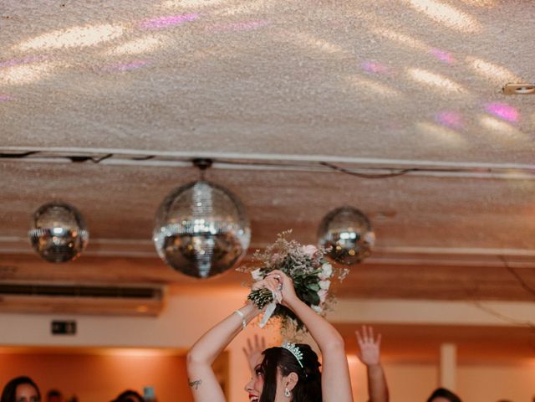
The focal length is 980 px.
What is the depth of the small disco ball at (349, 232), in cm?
426.6
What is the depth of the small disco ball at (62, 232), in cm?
411.3
